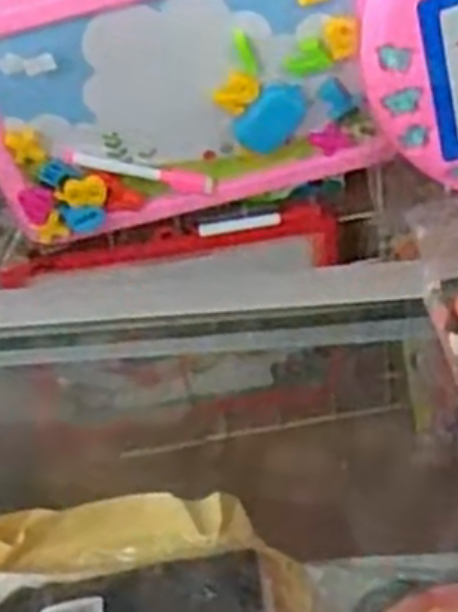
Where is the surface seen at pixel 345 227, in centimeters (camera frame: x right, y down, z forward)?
(9.7, -6.5, 87.4)

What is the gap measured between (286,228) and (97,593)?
1.264 ft

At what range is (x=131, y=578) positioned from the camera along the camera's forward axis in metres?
0.586

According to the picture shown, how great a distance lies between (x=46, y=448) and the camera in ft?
3.236

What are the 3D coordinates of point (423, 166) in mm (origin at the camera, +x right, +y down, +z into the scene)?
(145, -105, 786)

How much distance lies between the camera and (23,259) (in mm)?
855

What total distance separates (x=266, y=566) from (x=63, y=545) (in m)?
0.119

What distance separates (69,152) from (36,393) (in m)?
0.259

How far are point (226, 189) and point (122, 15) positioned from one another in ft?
0.548

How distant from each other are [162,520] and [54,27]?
1.082 feet

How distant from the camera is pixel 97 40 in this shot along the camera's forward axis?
0.723 meters

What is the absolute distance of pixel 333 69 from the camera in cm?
74.5

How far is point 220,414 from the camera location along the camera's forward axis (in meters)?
1.010

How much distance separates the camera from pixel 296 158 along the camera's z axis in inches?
31.73

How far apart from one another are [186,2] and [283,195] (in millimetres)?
194

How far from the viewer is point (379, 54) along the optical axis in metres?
0.719

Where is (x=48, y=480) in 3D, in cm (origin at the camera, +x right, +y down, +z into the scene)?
(-16.6, 16.0, 100.6)

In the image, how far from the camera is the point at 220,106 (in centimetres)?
76.9
